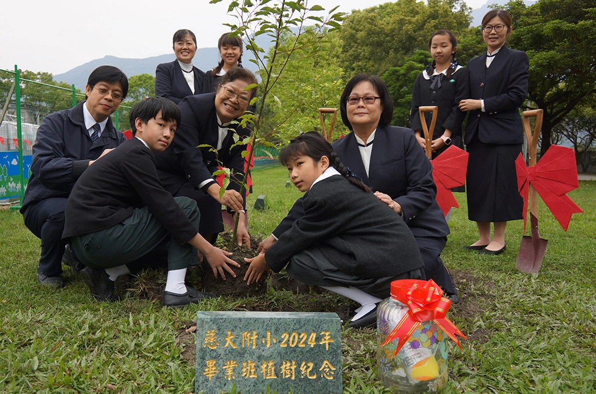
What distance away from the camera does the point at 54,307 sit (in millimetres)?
2645

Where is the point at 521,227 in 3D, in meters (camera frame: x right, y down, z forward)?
(2.87, 0.39, 5.81)

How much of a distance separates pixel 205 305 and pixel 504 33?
11.5 feet

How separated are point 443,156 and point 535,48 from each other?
13405 millimetres

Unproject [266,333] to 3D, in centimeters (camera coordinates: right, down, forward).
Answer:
(-12, 52, 174)

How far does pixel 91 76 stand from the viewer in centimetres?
307

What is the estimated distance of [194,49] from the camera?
173 inches

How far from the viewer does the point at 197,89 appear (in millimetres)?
4434

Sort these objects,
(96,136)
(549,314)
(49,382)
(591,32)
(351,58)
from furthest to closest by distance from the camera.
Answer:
(351,58) > (591,32) > (96,136) > (549,314) > (49,382)

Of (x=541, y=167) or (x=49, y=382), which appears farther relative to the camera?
(x=541, y=167)

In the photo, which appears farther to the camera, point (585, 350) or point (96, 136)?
point (96, 136)

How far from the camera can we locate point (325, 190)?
2.30m

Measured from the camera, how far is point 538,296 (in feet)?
9.82

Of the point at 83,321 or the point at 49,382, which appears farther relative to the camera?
the point at 83,321

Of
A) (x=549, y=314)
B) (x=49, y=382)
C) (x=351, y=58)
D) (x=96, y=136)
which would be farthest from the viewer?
(x=351, y=58)

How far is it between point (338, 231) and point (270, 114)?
28.3 metres

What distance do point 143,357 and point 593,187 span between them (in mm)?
12896

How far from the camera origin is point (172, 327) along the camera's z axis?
2.31 meters

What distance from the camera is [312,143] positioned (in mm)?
2395

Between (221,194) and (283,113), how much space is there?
63 cm

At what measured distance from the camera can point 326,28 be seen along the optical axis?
277 cm

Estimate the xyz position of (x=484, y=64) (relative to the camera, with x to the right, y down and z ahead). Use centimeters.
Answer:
(175, -125, 425)

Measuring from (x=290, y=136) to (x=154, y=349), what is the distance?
178 centimetres
